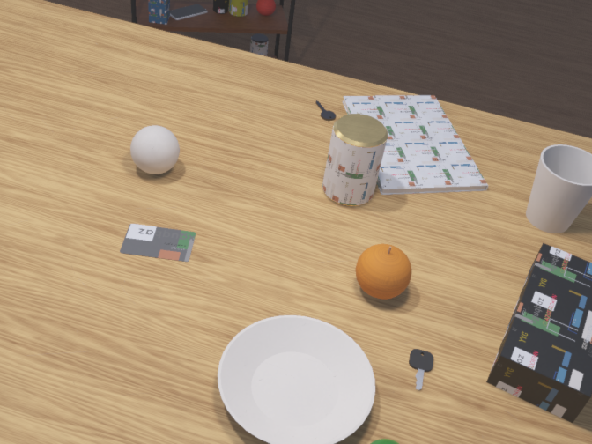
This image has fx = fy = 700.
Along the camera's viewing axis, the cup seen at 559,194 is 931mm out.
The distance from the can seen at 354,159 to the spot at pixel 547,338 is 326mm.
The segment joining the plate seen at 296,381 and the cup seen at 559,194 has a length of 446mm.
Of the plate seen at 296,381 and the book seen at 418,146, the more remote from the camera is the book.
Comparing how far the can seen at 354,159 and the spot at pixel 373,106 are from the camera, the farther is the spot at pixel 373,106.
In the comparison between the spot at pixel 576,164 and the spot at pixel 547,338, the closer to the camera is the spot at pixel 547,338.
